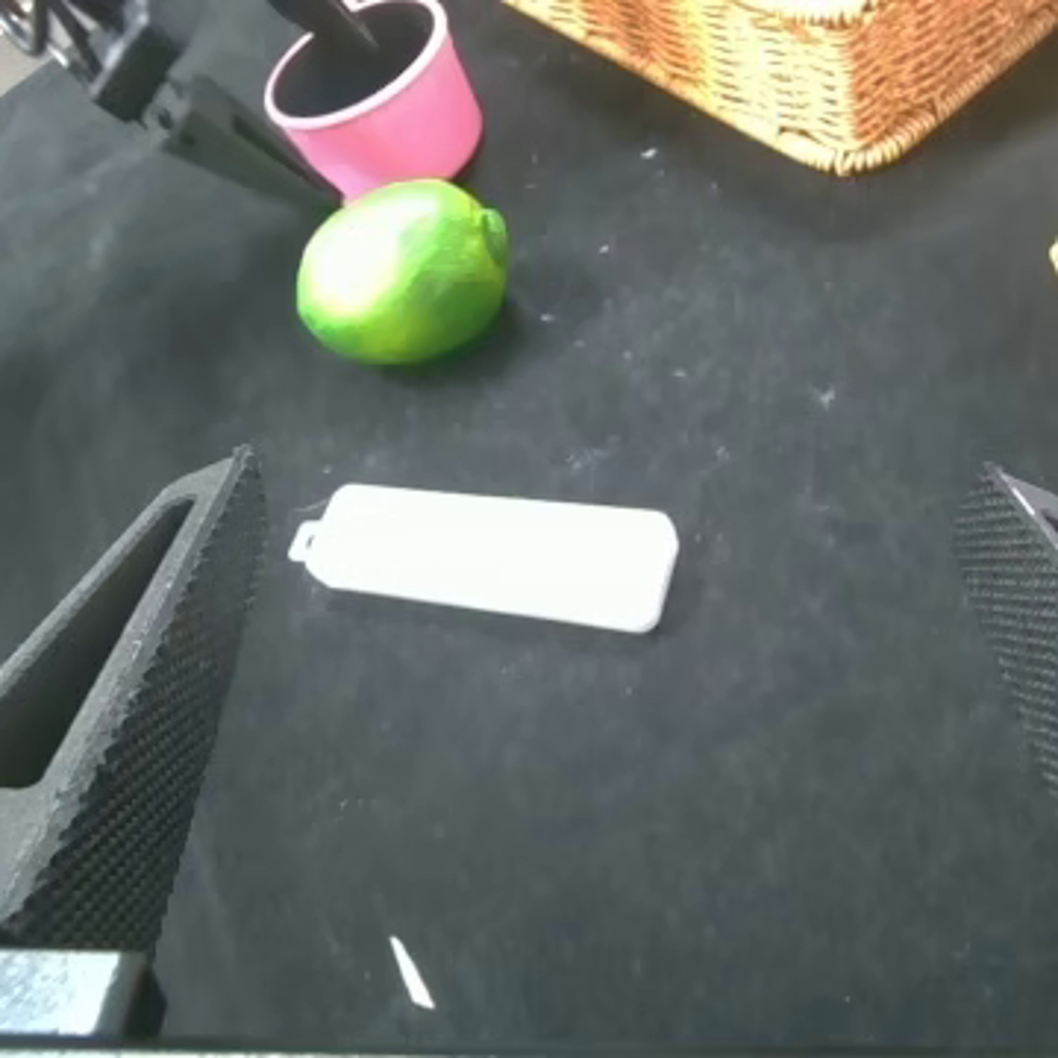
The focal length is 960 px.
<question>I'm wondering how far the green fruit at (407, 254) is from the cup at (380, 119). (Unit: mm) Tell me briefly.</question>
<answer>Between the cup at (380, 119) and the green fruit at (407, 254), the distance is 102 mm.</answer>
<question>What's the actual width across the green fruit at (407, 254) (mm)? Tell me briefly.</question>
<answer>The real-world width of the green fruit at (407, 254) is close to 75 mm.</answer>
